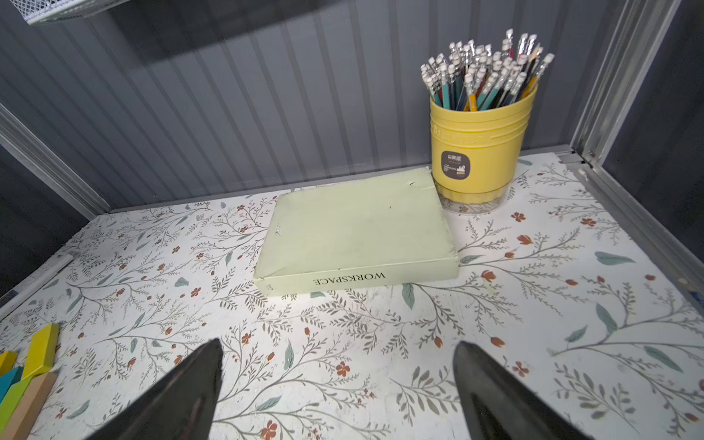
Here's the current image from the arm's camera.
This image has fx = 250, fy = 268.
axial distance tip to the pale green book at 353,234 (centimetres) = 24
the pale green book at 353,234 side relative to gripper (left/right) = right
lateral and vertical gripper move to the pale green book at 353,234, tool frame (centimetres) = right 1, down 9
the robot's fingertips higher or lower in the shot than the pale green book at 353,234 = lower
